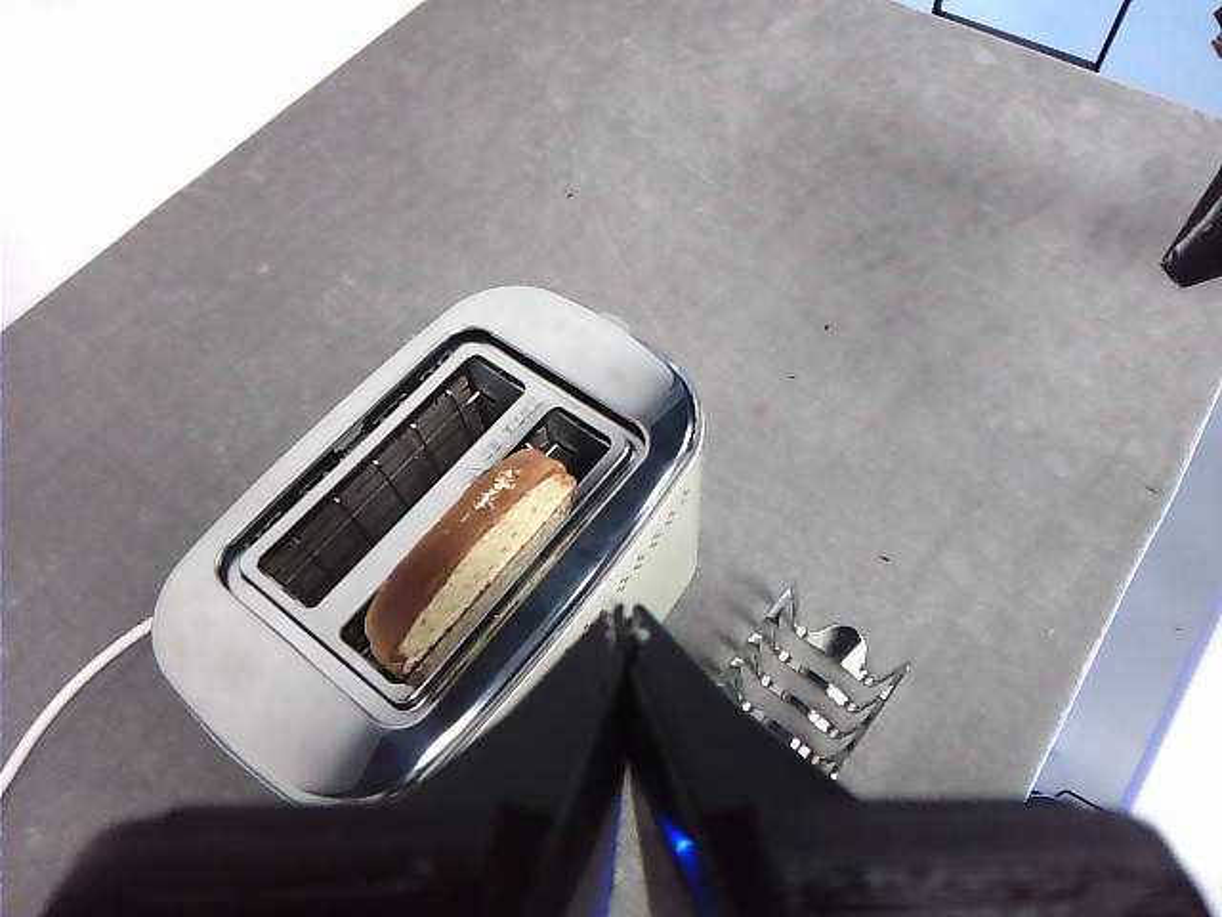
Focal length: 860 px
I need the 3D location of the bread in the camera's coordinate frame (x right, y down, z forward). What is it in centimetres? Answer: [-3.9, 1.6, 32.5]
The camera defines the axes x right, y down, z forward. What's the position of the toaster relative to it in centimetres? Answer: [-15.0, 7.6, 35.9]
